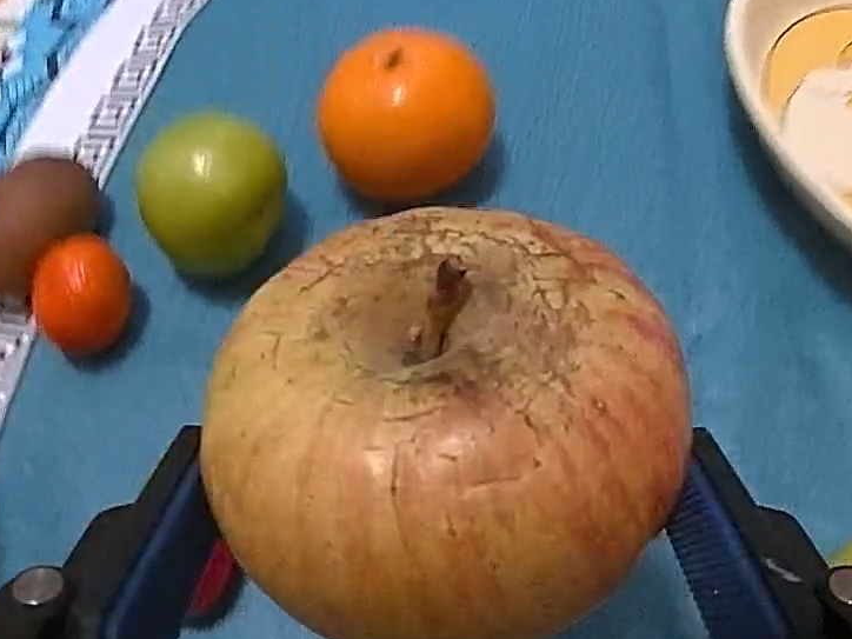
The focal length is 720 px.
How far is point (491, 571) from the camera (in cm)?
7.5
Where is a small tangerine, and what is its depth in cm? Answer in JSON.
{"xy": [81, 311], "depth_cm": 21.4}
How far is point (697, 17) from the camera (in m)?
0.30
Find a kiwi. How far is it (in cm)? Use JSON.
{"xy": [31, 223], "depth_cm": 23.1}
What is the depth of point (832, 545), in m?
0.17
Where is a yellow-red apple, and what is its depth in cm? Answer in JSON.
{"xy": [446, 438], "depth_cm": 7.8}
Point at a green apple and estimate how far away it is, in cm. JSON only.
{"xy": [211, 208], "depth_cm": 21.4}
